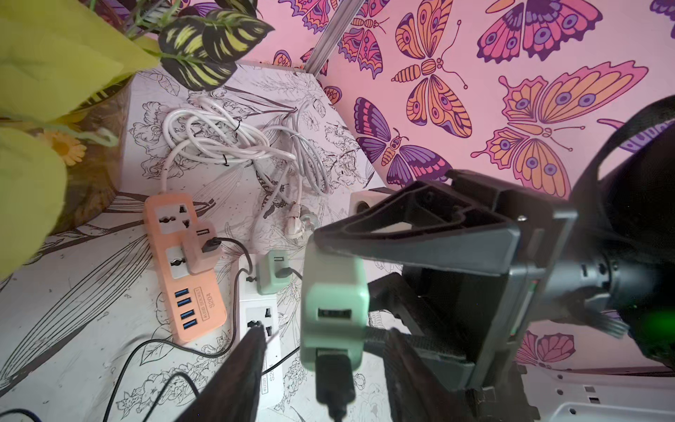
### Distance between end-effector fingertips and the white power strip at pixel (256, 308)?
about 22.0 centimeters

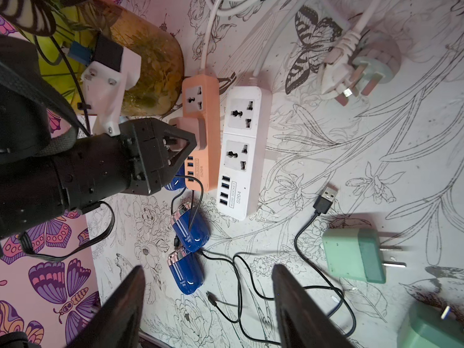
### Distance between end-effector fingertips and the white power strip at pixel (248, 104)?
about 19.9 centimeters

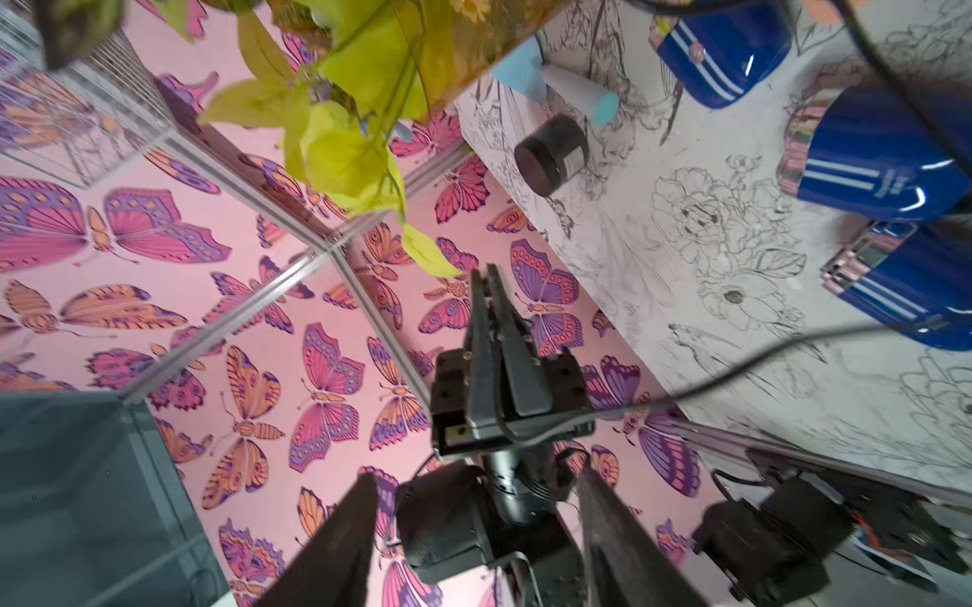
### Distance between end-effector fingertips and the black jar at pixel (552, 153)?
about 36.1 centimeters

